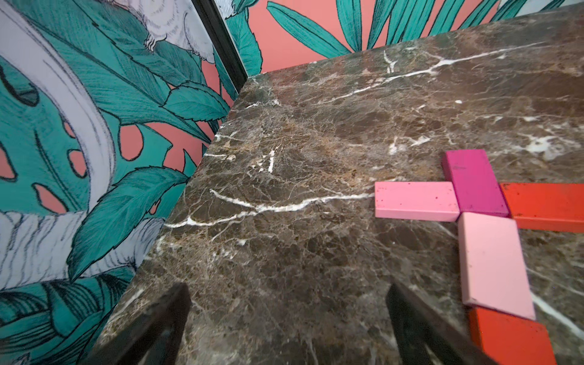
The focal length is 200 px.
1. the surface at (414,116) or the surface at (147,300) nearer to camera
It's the surface at (147,300).
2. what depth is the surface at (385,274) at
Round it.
Roughly 16 cm from the viewpoint.
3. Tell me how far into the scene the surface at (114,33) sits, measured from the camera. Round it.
Its depth is about 27 cm.
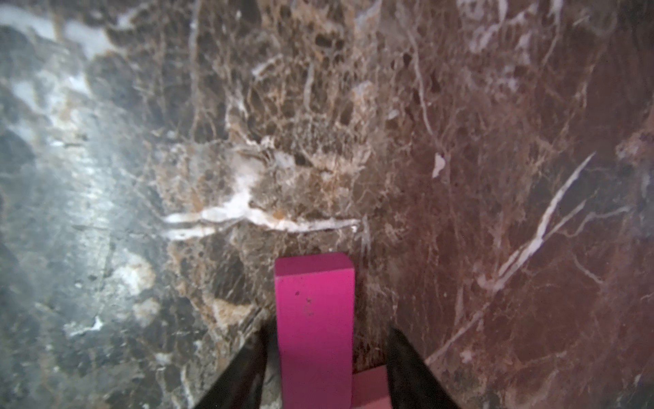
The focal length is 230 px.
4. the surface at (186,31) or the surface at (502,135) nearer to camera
It's the surface at (186,31).
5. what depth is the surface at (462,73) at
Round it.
Roughly 9 cm from the viewpoint.
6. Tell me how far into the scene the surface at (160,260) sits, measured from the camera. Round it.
Its depth is about 8 cm.
